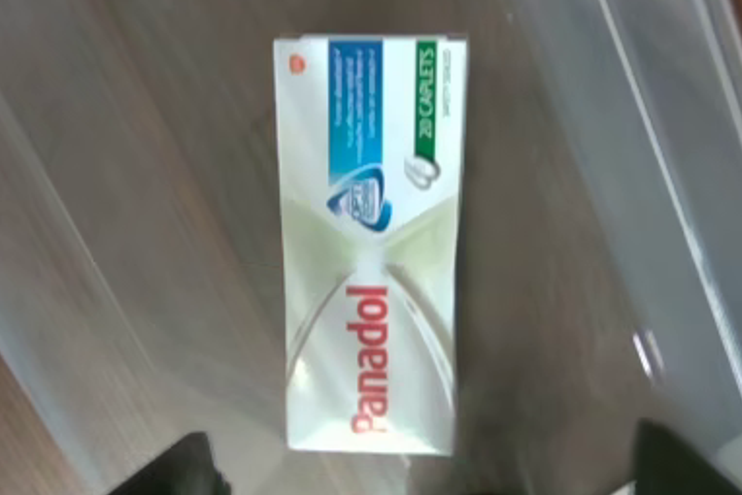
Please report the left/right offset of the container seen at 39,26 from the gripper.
11.1 cm left
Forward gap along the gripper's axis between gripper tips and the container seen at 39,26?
12.9 cm
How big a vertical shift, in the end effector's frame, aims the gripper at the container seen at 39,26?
5.0 cm up
